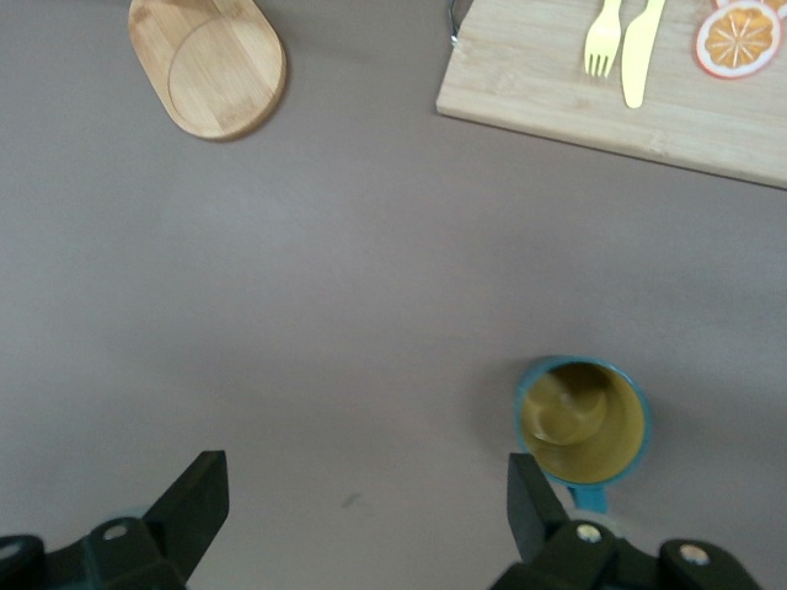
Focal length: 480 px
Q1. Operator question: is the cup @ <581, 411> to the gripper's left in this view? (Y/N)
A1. N

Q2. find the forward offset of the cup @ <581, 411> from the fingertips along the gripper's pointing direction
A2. 21.3 centimeters

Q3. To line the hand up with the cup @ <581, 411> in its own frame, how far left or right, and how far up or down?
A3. right 15.7 centimeters and down 4.5 centimeters

